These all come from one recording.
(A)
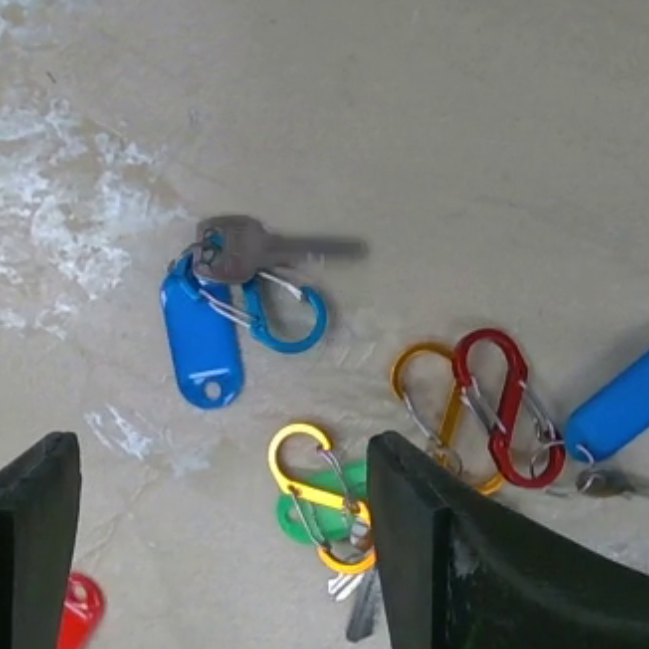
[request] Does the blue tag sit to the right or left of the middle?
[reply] left
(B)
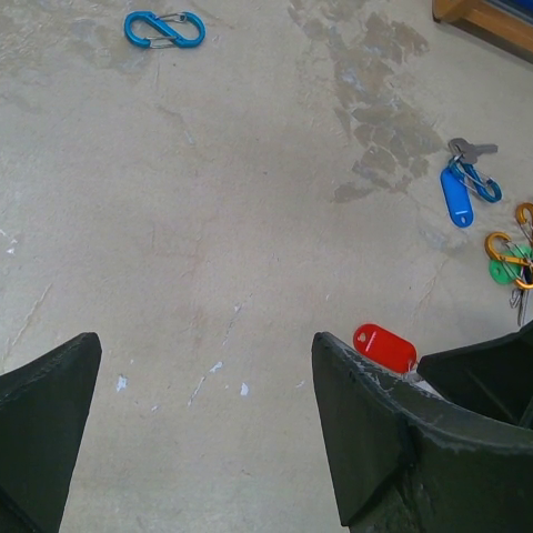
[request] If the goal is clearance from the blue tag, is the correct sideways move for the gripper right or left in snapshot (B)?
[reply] left
